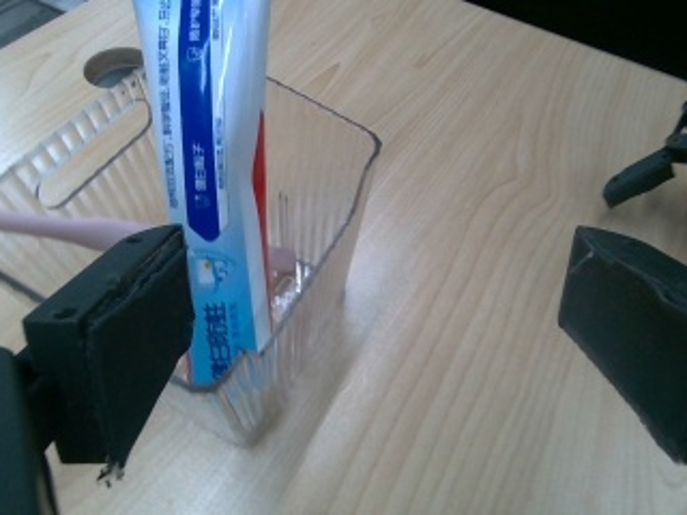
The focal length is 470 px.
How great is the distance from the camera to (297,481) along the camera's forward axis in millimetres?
204

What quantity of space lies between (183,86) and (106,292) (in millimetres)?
96

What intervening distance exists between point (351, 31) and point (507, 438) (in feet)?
1.09

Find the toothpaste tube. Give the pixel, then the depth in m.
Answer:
(207, 162), 0.155 m

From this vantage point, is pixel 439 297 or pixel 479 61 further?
pixel 479 61

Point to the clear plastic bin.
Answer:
(323,215)

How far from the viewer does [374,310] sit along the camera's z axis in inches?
9.91

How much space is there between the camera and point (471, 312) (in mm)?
254

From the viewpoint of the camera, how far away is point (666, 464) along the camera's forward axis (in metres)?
0.22

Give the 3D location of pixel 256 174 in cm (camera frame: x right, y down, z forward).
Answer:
(-3.2, -3.1, 17.3)

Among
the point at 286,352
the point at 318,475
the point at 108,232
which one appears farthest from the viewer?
the point at 318,475

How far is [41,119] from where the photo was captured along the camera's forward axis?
12.27 inches

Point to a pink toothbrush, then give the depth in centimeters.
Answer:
(31,226), 14.5 centimeters

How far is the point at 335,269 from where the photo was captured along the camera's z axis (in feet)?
0.65

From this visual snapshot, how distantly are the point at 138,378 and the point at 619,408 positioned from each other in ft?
0.78

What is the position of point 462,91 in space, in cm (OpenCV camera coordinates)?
(9.2, -12.8, 35.7)

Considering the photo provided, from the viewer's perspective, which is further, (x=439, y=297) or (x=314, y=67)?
(x=314, y=67)

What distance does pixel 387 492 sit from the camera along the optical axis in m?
0.20

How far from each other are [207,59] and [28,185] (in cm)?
7.0

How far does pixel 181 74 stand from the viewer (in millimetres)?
146
